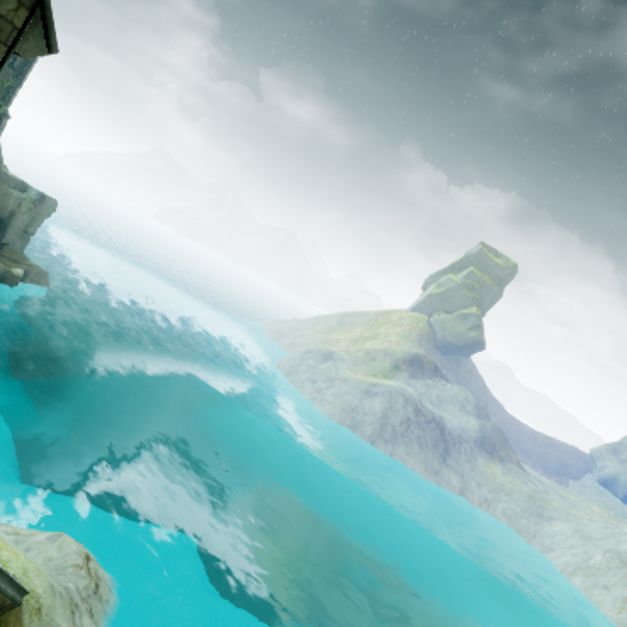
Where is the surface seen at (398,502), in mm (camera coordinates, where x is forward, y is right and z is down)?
(40491, 5578, 12400)

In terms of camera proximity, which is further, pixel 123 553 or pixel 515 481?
pixel 515 481

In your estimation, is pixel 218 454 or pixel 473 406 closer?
pixel 218 454

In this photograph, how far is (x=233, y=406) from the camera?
46926 mm

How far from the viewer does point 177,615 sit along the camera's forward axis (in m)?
15.1

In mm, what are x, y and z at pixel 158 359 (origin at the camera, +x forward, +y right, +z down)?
(52838, -15062, 4055)

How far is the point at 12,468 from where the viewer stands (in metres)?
19.8

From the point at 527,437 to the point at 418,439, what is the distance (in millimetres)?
31231

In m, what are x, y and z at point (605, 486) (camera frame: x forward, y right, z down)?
(66.86, 31.88, 18.22)

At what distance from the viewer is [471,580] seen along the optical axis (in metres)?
37.0

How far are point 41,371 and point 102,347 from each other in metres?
10.2

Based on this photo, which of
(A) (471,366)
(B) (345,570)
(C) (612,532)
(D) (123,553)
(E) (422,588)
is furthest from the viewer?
(A) (471,366)

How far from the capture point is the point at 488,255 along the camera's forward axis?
78.6 meters

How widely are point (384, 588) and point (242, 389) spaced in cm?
2267

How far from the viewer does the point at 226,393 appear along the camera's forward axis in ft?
167

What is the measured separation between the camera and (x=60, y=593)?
11.4 m

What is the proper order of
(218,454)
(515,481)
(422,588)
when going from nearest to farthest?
(422,588)
(218,454)
(515,481)

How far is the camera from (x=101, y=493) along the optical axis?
30.9m

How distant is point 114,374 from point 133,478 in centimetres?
1335

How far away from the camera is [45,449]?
94.8 feet

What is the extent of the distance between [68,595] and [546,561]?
38.0 metres

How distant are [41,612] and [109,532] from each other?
258 inches

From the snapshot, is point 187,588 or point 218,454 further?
point 218,454
